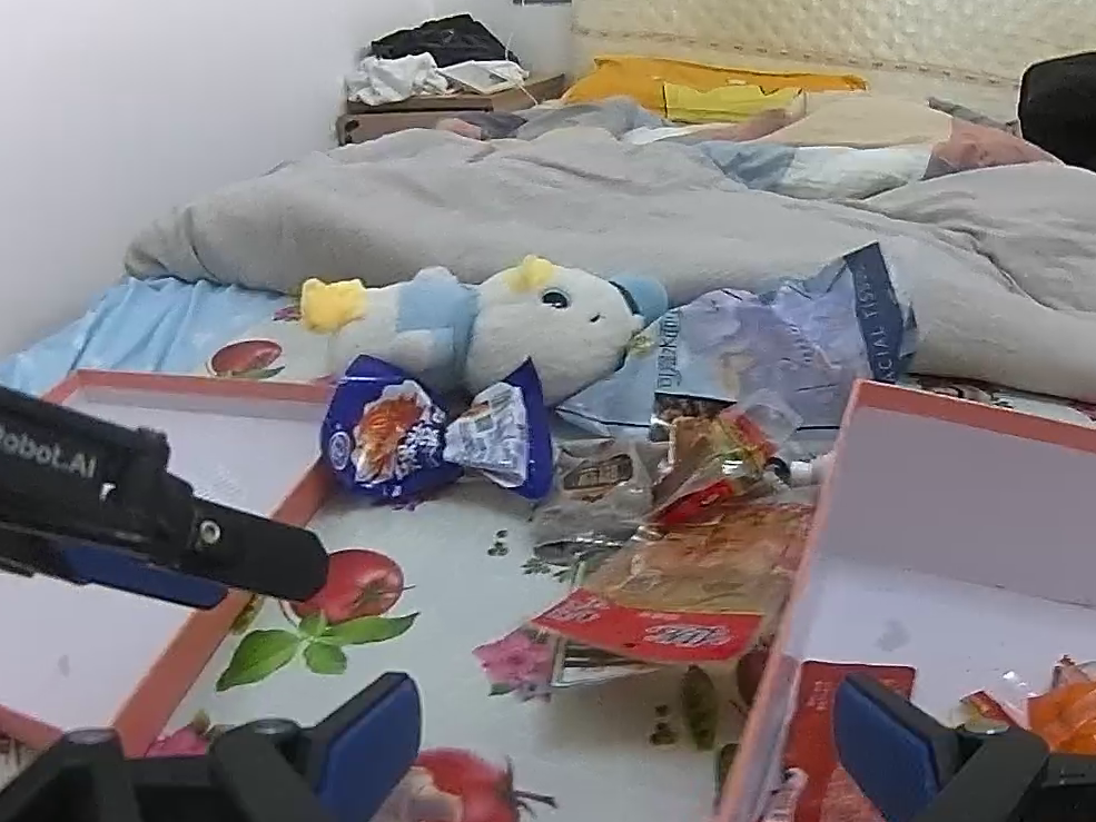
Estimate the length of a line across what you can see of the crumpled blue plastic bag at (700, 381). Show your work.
Actual size ≈ 24.6 cm
Endpoints: (566, 422), (909, 319)
Size in pixels = sqrt((909 - 566)^2 + (422 - 319)^2) = 358 px
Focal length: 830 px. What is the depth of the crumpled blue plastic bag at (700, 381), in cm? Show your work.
Distance = focal length * actual size / size in pixels = 830 * 24.6 / 358 = 57.0 cm
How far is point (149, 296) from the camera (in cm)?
82.2
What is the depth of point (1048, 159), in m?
1.032
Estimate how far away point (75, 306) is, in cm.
117.5
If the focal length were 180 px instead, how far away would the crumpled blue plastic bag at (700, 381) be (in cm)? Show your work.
Distance = focal length * actual size / size in pixels = 180 * 24.6 / 358 = 12.4 cm
